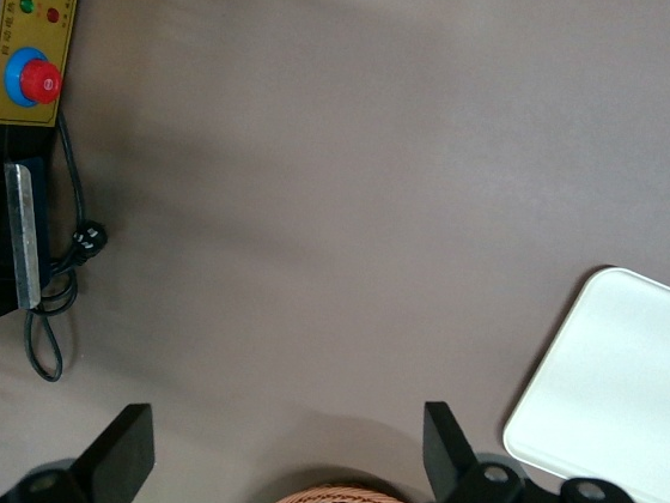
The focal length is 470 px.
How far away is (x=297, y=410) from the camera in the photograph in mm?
557

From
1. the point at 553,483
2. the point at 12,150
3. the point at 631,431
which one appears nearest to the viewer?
the point at 12,150

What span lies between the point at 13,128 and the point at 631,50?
1.974ft

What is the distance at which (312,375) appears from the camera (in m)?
0.55

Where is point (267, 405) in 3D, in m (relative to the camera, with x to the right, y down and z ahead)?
(-0.081, 0.184, 0.559)

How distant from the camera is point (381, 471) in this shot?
565 mm

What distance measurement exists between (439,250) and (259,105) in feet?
0.81

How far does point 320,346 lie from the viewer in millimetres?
538

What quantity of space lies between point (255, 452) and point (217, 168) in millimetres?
345

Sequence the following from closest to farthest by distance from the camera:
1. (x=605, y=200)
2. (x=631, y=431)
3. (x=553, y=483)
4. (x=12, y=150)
(x=12, y=150), (x=605, y=200), (x=631, y=431), (x=553, y=483)

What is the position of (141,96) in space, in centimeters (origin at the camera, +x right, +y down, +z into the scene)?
(-20.4, -16.4, 49.0)

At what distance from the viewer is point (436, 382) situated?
1.759 feet

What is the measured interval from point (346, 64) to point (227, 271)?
0.844 feet

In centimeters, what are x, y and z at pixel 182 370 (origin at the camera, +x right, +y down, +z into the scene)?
(-18.2, 14.2, 55.8)

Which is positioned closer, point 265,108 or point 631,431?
point 265,108

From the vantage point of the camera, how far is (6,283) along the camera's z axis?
48.4 cm

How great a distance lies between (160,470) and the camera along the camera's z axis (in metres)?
0.60

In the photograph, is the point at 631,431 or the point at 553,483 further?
the point at 553,483

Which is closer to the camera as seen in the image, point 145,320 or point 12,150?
point 12,150

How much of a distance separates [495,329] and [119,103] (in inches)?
18.85

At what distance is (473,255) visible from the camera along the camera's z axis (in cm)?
50.2

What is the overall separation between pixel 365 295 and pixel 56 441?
17.39 inches

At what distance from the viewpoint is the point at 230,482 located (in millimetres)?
586
